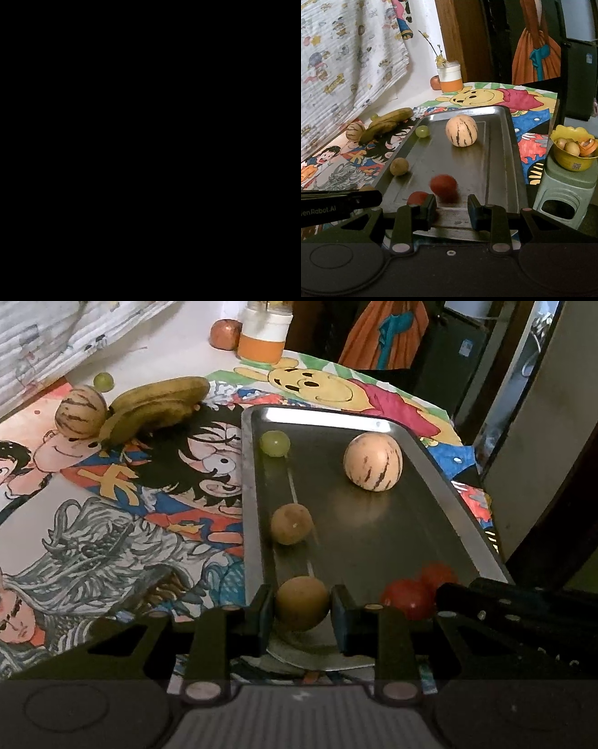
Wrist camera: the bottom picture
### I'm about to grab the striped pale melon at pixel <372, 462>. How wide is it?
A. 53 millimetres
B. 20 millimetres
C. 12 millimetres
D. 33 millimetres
A

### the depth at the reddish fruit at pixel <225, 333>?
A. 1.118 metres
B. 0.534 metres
B

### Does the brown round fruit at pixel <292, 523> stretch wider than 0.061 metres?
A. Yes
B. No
B

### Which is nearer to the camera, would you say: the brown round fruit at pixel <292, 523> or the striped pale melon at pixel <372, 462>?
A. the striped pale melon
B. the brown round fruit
B

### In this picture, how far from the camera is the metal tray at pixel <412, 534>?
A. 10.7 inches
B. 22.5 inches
A

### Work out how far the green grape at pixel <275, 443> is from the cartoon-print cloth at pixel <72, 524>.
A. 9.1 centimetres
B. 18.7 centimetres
B

